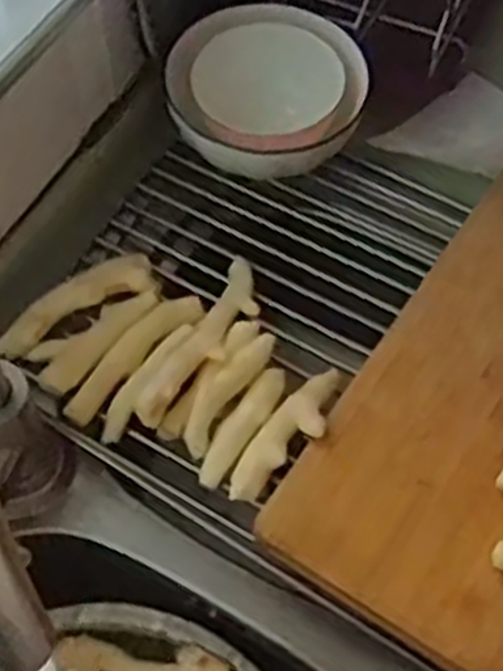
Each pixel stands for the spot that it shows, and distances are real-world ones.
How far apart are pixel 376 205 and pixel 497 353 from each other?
0.555ft

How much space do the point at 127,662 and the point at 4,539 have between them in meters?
0.392

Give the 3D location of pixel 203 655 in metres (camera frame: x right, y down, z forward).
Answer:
(-0.032, 0.216, 0.646)

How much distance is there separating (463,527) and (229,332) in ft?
0.688

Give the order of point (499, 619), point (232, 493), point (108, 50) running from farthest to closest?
point (108, 50) → point (232, 493) → point (499, 619)

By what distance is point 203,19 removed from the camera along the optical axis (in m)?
0.712

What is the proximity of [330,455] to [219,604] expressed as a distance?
0.122 meters

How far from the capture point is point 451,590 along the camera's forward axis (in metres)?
0.582

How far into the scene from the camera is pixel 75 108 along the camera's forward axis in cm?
71.4

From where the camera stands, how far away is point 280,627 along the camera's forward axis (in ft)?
2.044

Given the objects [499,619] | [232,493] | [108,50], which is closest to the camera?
[499,619]

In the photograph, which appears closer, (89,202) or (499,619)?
(499,619)

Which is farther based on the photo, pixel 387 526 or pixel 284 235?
pixel 284 235

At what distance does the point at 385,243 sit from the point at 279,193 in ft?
0.307

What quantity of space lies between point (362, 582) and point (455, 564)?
0.059 metres

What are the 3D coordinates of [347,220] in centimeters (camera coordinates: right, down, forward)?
(7.7, -9.1, 76.3)

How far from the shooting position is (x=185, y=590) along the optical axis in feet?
2.126

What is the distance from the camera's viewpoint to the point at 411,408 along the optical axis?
2.158 feet

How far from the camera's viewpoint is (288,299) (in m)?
0.721

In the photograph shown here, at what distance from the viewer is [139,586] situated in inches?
25.92

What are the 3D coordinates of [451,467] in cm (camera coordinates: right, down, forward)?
(13.2, 8.7, 63.1)

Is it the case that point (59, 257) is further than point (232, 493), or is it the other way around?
point (59, 257)

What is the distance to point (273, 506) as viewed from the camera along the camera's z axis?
615mm
